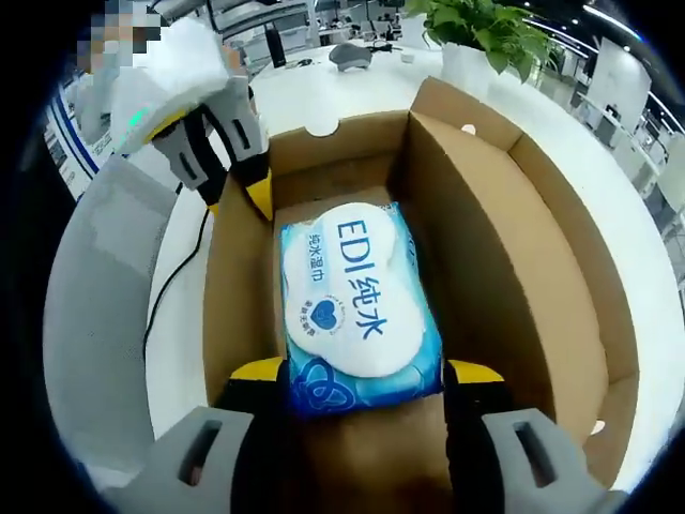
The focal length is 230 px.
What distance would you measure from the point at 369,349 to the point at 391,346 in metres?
0.011

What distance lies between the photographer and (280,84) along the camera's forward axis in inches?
19.50

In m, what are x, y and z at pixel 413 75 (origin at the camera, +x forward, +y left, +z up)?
(0.455, -0.149, 0.515)

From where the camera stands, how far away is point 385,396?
0.102m

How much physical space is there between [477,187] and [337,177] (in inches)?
5.25

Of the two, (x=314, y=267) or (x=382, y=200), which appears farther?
(x=382, y=200)

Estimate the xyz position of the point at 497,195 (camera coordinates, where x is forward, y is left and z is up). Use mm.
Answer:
(123, -89, 43)

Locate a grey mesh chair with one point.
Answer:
(96, 322)

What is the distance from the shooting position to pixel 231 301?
0.389ft

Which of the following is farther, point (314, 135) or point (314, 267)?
point (314, 135)

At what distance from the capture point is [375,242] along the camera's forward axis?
5.21 inches

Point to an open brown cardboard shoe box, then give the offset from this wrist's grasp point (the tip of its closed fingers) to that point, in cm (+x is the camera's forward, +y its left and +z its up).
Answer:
[493, 246], offset (-2.6, -5.7, 6.3)

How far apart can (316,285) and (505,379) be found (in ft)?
0.399

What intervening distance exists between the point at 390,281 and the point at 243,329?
0.310 feet

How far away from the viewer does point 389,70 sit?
487 mm

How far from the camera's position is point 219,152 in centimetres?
32.2

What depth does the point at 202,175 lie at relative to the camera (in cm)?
13.1

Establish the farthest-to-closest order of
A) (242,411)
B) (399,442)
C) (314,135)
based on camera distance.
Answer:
(314,135)
(399,442)
(242,411)

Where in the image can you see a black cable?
(173, 275)

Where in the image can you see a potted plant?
(493,38)

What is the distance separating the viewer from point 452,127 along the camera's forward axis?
0.168 m
